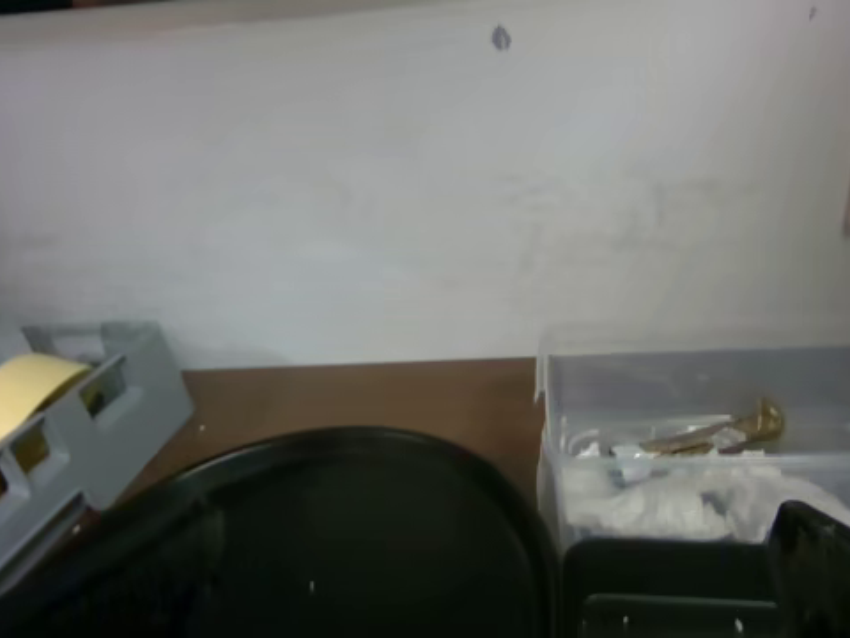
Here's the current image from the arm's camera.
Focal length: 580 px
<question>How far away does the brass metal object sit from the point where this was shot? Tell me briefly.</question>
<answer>Maybe 45.4 centimetres.</answer>
